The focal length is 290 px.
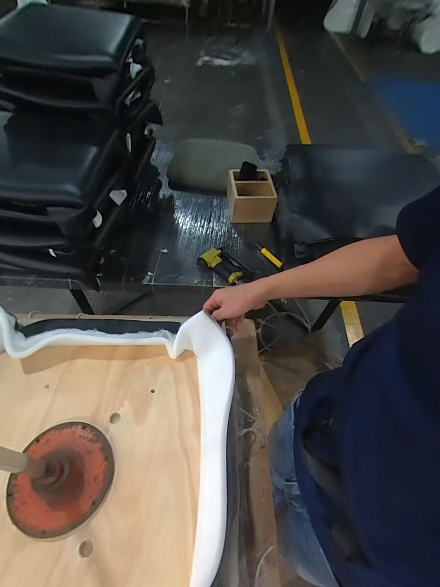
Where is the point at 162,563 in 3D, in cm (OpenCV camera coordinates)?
(-7.7, 36.4, 39.0)

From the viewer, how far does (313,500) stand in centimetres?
41.2

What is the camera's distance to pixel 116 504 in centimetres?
42.3

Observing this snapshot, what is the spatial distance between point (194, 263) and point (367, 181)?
31.37 inches

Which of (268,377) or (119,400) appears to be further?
(268,377)

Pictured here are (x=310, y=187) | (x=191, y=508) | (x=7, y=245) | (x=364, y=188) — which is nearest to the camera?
(x=191, y=508)

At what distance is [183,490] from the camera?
44.3cm

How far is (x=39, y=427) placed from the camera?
48.0cm

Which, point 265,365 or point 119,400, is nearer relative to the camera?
point 119,400

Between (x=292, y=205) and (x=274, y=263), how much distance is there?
0.27 m

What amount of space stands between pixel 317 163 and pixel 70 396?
44.52 inches

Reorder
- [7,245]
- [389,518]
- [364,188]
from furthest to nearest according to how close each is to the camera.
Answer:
[364,188]
[7,245]
[389,518]

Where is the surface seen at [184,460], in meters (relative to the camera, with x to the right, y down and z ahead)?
(-0.057, 0.270, 0.466)

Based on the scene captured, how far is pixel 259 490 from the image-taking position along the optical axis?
19.38 inches

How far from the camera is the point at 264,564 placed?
0.45 metres

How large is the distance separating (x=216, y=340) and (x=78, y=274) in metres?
0.70

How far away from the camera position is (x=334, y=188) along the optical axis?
1.06m

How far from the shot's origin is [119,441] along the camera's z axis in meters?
0.48

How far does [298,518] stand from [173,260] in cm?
92.2

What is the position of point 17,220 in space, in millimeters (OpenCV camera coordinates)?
(-581, -209, 829)

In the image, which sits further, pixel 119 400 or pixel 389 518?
pixel 119 400

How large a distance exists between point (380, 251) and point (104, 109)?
3.456 feet

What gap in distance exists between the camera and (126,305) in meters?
1.97
